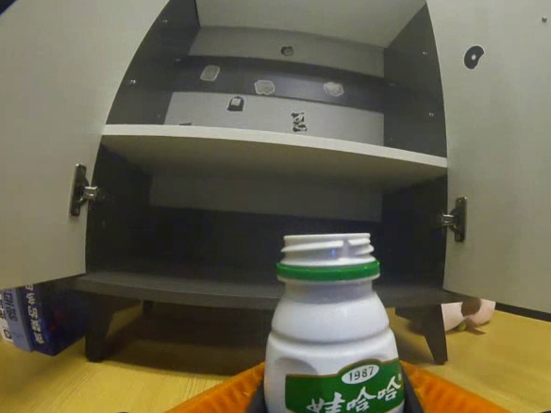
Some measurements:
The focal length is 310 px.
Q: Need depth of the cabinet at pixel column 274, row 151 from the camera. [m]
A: About 0.363 m
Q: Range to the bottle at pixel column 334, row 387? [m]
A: About 0.080 m
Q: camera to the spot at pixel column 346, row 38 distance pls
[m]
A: About 0.648 m
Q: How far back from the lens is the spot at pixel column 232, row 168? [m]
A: About 0.478 m
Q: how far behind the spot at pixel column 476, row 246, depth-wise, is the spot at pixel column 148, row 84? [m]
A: About 0.147 m
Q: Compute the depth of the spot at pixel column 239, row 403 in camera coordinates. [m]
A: About 0.096 m
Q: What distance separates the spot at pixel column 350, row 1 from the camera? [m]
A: About 0.506 m
